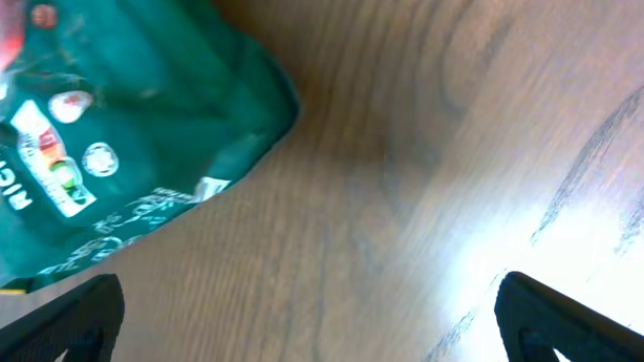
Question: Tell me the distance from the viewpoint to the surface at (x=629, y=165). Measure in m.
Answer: ~0.138 m

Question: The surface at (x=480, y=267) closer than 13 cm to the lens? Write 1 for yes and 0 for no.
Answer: 0

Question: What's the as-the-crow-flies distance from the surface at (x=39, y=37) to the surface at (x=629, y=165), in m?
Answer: ~0.244 m

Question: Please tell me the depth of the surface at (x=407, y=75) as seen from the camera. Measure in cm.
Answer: ~15.7 cm

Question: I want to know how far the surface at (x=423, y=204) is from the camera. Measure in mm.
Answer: ~164 mm

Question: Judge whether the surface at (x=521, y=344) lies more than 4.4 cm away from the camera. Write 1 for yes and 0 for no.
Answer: 1

